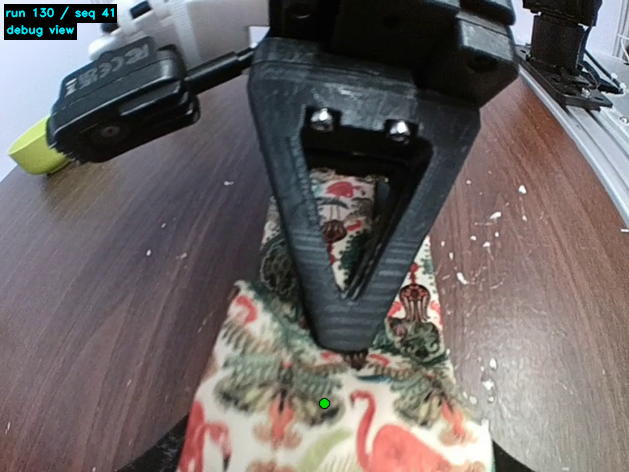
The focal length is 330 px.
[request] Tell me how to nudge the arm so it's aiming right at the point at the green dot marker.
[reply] 0.0 inches left and 1.3 inches up
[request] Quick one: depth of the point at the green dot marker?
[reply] approximately 2.4 inches
